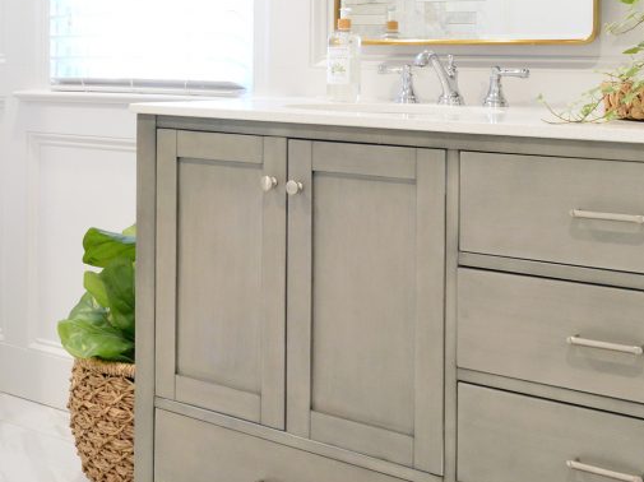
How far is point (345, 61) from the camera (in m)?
2.275
